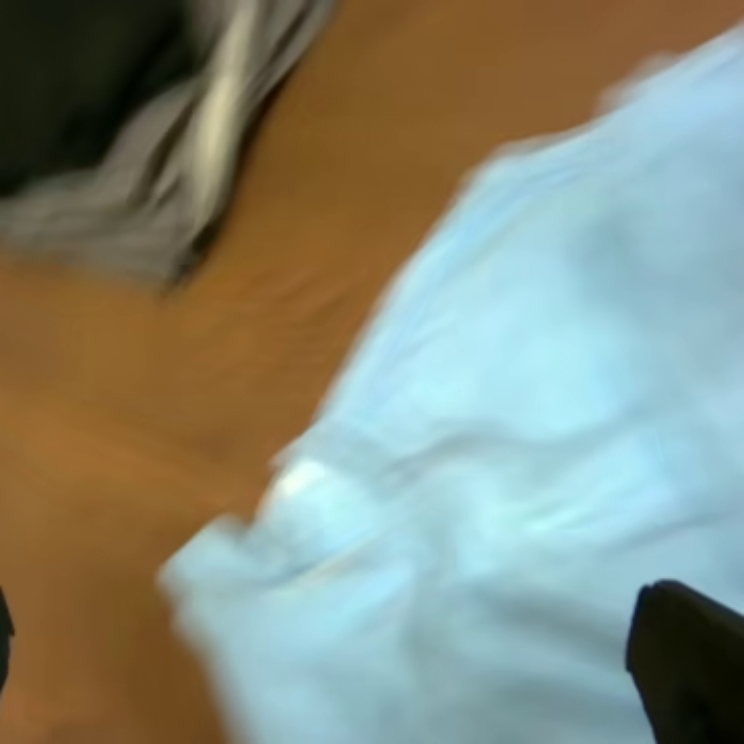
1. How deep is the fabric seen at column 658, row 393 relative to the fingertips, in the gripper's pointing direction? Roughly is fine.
Still 19 centimetres.
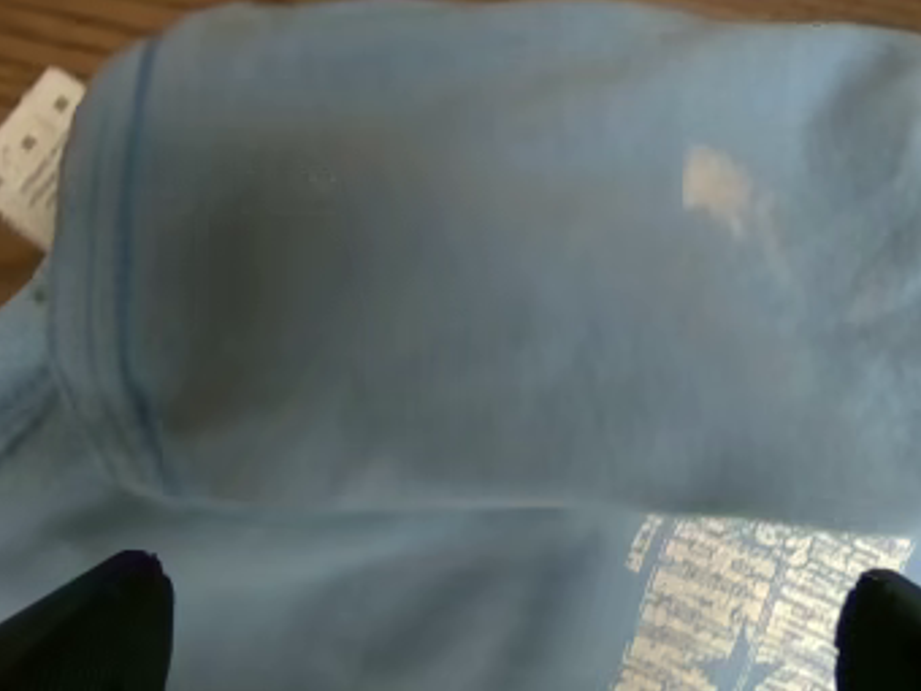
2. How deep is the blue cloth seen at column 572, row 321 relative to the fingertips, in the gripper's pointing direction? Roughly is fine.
Still 6 centimetres.
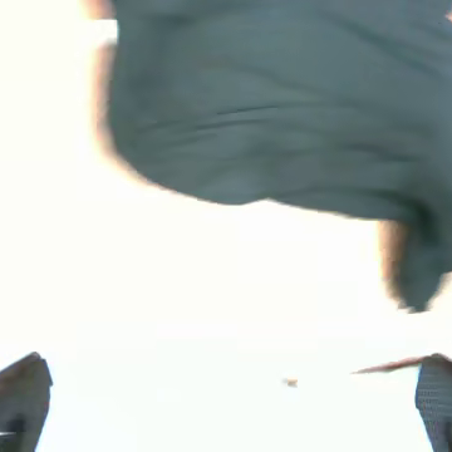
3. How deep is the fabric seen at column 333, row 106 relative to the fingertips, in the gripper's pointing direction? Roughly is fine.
Still 27 centimetres.
